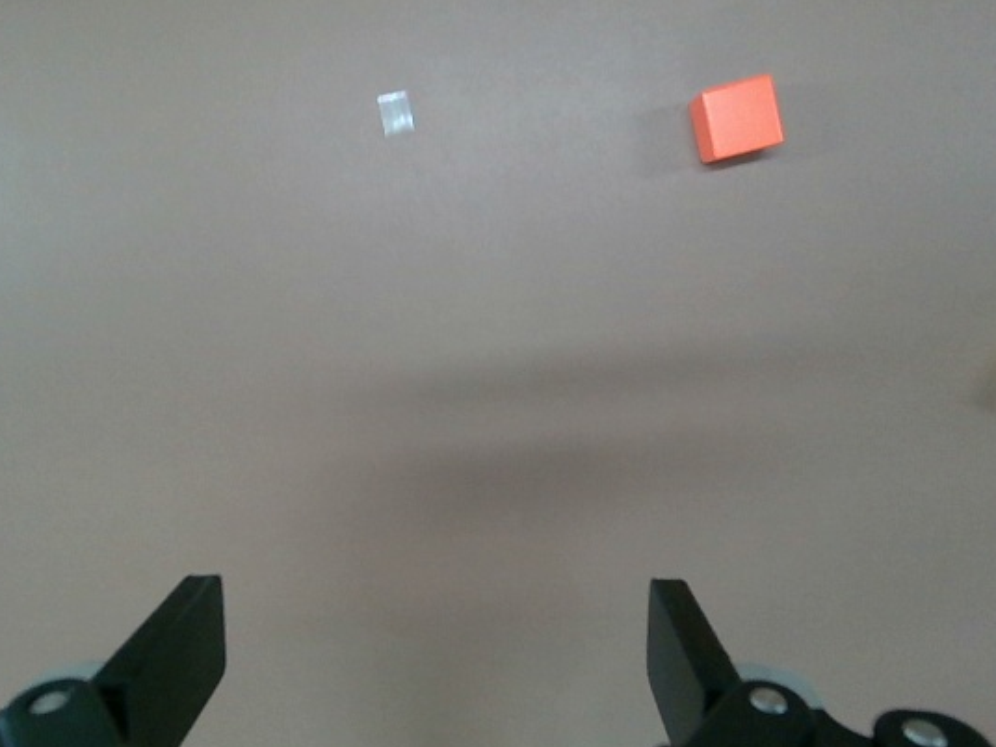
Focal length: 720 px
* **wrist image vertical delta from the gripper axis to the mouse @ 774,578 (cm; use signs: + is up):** not in this picture
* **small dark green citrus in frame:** no
* **wrist-cam vertical offset from the gripper axis to the orange block @ 740,117 (cm; count up as positive):** 17.5
